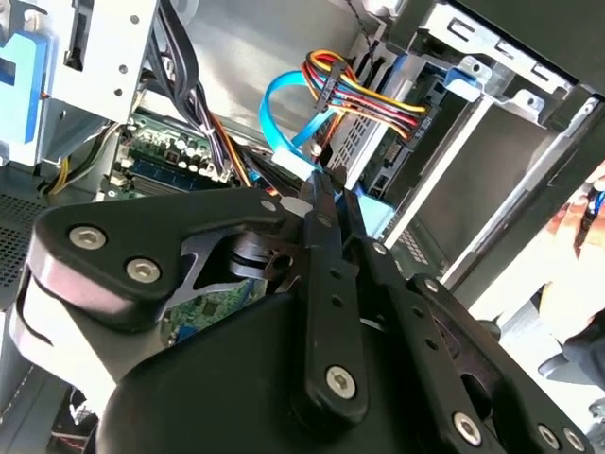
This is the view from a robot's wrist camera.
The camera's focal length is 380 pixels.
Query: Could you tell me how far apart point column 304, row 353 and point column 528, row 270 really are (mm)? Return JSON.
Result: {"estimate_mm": 487}
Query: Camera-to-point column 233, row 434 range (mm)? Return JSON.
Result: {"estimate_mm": 57}
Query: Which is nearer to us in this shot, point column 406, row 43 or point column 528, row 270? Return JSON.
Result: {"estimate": "point column 406, row 43"}
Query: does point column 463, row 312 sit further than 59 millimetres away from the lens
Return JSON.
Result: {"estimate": true}
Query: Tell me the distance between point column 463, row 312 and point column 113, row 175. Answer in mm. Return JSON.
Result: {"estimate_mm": 295}
